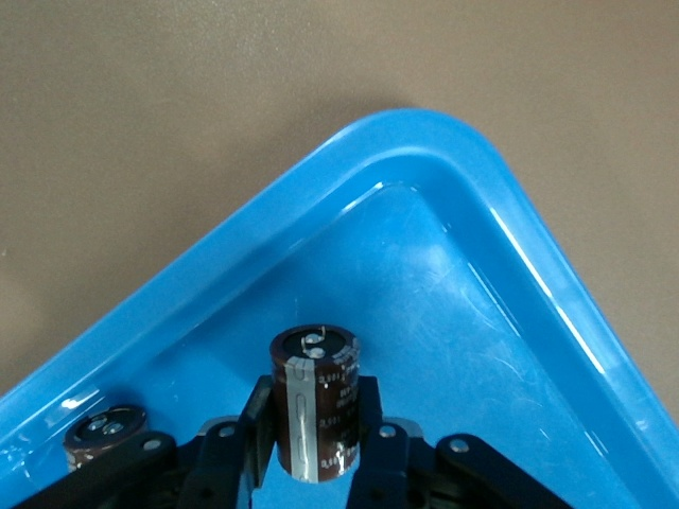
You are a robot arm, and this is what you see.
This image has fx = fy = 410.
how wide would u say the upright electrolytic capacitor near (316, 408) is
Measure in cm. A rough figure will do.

Best guess: 3 centimeters.

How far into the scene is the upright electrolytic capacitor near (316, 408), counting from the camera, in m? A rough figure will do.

0.13 meters, roughly.

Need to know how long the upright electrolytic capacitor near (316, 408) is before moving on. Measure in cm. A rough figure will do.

It measures roughly 5 centimeters.

